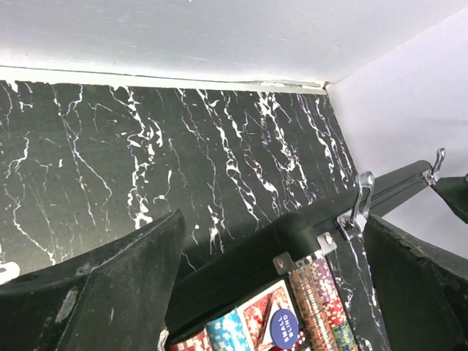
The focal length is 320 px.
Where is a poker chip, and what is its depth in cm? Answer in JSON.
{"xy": [333, 306], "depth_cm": 47.1}
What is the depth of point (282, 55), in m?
0.550
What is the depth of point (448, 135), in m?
0.679
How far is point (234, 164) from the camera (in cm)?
48.2
